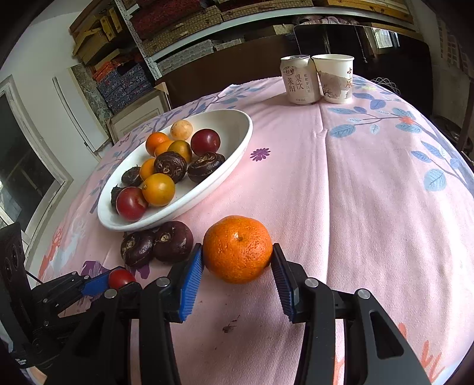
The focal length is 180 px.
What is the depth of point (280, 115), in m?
0.272
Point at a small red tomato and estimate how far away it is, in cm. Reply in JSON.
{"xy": [132, 205], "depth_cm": 17.9}
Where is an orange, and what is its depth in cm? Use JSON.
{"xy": [237, 248], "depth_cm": 10.3}
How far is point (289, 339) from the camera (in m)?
0.087
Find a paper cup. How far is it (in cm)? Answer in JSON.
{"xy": [334, 68], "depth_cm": 19.5}
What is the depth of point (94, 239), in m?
0.231
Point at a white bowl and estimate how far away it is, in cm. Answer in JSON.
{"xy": [233, 125], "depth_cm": 25.8}
